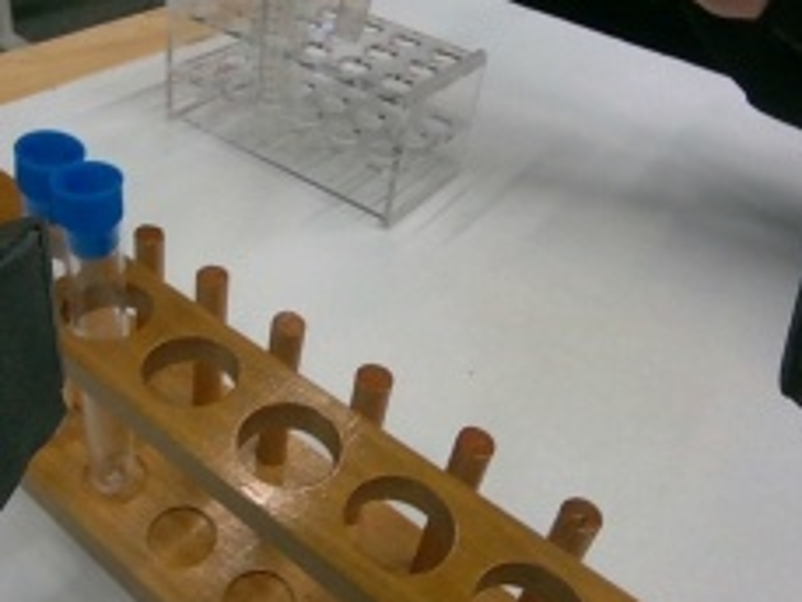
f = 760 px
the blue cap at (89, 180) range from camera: 17.9 centimeters.
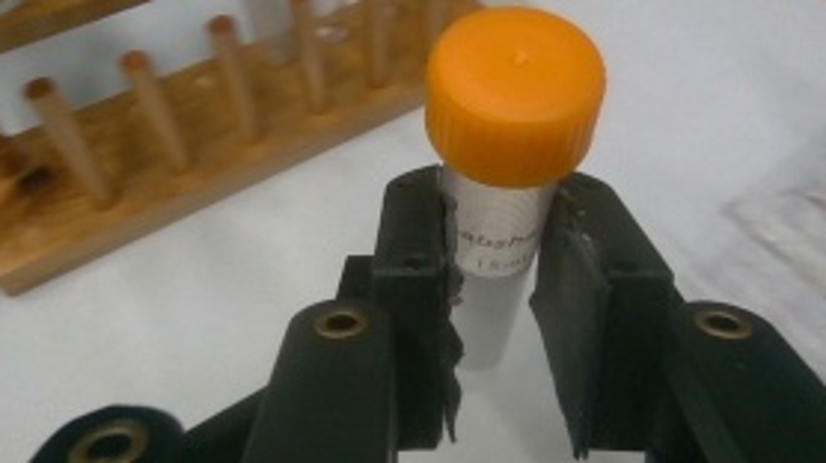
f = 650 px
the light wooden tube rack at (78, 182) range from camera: 23.3 centimeters.
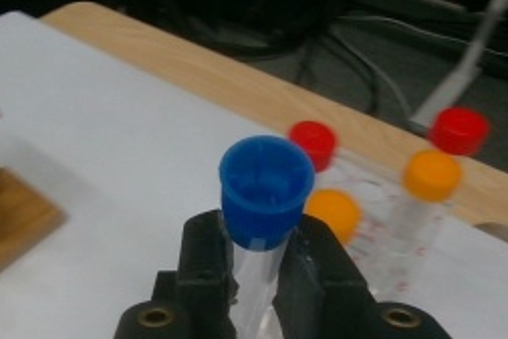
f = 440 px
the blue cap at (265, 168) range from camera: 6.7 centimeters.
